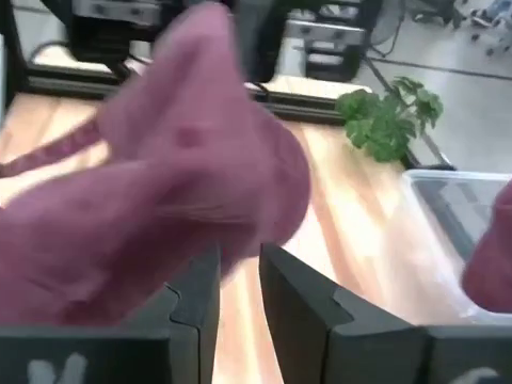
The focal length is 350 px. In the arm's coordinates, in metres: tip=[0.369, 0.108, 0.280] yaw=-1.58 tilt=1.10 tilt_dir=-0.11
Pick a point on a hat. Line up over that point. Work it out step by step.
Hat: at (60, 259)
Spot straight below the gripper: below the picture
Gap right in the picture ≈ -0.059 m
Gap up in the picture ≈ 0.005 m
Picture right, in the arm's axes = (cos(yaw), sin(yaw)) = (cos(-1.58), sin(-1.58)) = (-0.009, -1.000)
Picture up, in the arm's axes = (-sin(yaw), cos(yaw)) = (1.000, -0.009)
Move = gap right × picture right + gap up × picture up = -0.059 × (-0.009, -1.000) + 0.005 × (1.000, -0.009) = (0.006, 0.059) m
Goal = tip + move = (0.369, 0.108) + (0.006, 0.059) = (0.375, 0.167) m
Length of the move = √(0.006² + 0.059²) = 0.059 m
Already lined up (within 0.02 m)? 0.059 ≥ 0.02, so no
